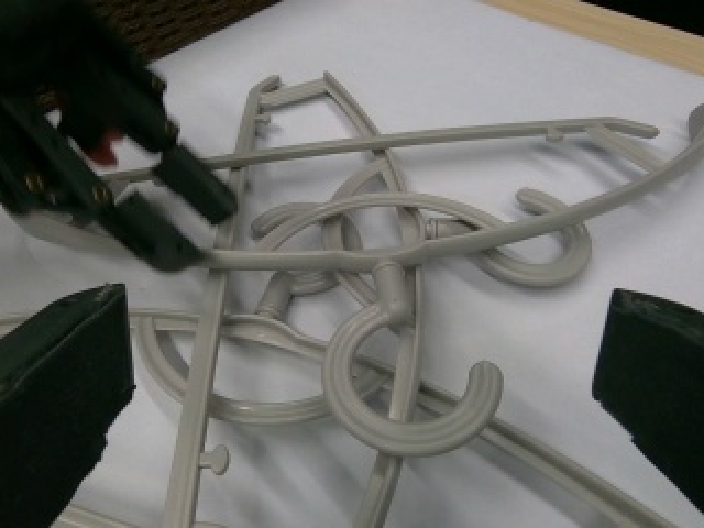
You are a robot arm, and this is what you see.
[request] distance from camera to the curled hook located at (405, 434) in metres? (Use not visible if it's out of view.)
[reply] ~0.172m.
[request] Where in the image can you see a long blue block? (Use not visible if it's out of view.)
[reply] not visible
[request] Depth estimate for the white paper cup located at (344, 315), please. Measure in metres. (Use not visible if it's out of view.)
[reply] not visible
